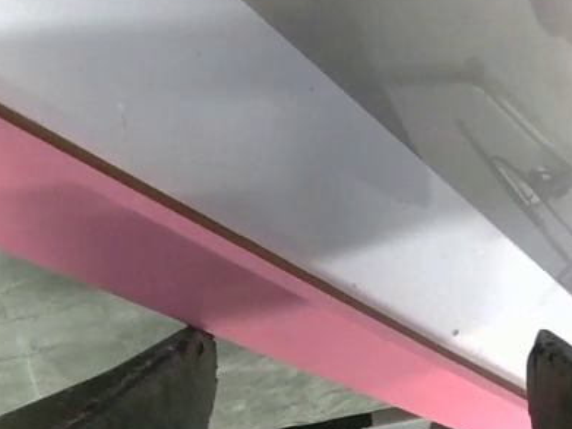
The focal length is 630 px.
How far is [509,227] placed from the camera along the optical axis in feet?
0.567

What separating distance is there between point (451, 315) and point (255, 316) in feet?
0.229

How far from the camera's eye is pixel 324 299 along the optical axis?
6.00 inches

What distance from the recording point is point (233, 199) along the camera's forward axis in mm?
145

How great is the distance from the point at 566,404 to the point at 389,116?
0.072m

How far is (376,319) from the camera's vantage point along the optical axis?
168mm

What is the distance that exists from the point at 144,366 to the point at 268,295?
0.038m

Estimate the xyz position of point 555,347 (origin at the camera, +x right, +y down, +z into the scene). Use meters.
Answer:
(0.054, 0.027, 0.119)

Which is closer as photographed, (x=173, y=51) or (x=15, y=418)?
(x=15, y=418)

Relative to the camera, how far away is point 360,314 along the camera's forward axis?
0.537 ft

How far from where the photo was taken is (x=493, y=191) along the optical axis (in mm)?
163

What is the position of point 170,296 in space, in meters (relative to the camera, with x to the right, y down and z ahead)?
(-0.024, 0.018, 0.141)

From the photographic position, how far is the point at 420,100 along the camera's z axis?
0.462 feet

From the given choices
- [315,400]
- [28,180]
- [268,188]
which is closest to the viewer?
[28,180]

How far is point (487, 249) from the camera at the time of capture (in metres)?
0.176

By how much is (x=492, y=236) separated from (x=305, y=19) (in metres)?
0.085

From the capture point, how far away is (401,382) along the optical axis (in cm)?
17.8

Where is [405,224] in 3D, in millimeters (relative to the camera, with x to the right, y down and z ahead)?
(31, 3, 162)

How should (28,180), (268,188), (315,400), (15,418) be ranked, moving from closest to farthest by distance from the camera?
(15,418) < (28,180) < (268,188) < (315,400)

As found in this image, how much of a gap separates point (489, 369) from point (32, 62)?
161 millimetres

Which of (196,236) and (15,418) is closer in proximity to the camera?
(15,418)

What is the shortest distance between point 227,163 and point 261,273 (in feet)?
0.081

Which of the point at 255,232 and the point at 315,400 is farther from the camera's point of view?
the point at 315,400
